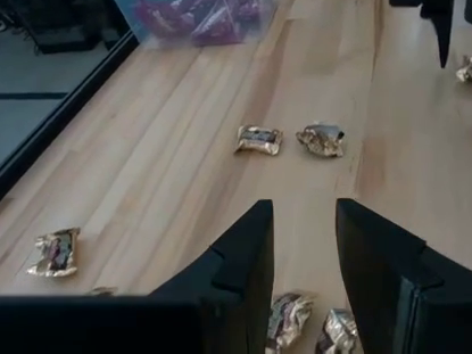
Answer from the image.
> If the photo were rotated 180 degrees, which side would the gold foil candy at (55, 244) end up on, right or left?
Right
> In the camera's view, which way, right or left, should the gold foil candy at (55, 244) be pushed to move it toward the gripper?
Right
